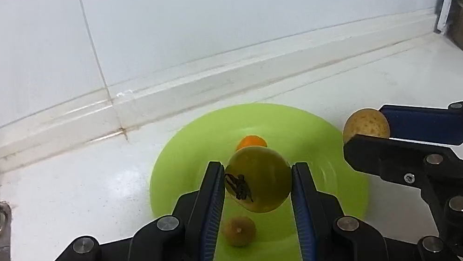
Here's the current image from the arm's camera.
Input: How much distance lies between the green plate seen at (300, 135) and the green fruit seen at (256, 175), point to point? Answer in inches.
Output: 8.6 in or so.
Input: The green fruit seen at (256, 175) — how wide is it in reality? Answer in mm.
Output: Maybe 28 mm.
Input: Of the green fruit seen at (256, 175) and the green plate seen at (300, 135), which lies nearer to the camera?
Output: The green fruit, I think.
